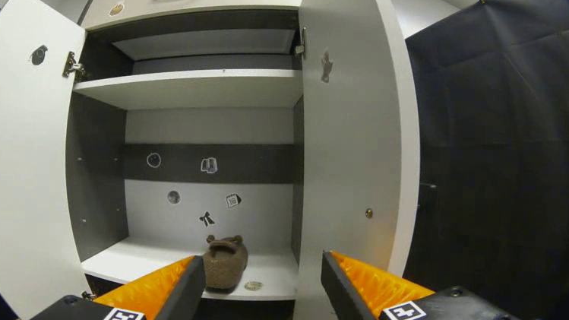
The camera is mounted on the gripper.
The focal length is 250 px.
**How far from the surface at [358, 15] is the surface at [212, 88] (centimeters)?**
34.8 centimeters

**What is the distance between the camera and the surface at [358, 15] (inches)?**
6.3 inches

